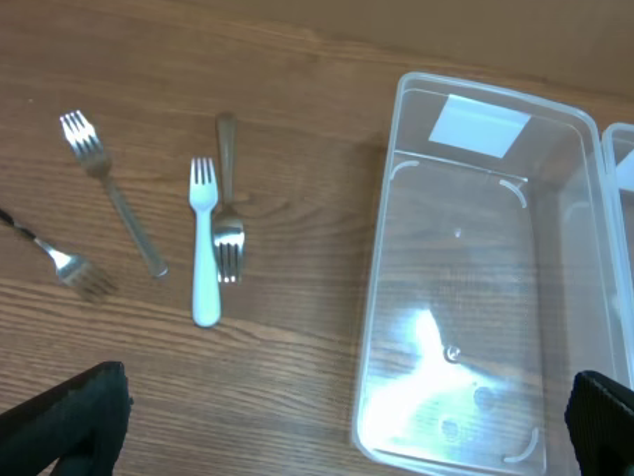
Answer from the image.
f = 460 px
Sweeping a sheet leftward across the whole view, which ends up covered first: the white plastic fork at column 204, row 246 or the black-handled fork at column 23, row 232?
the white plastic fork
If a robot used the black-handled fork at column 23, row 232's position as its estimate of where the white plastic fork at column 204, row 246 is, which way would that estimate be off in the image, right or left?
left
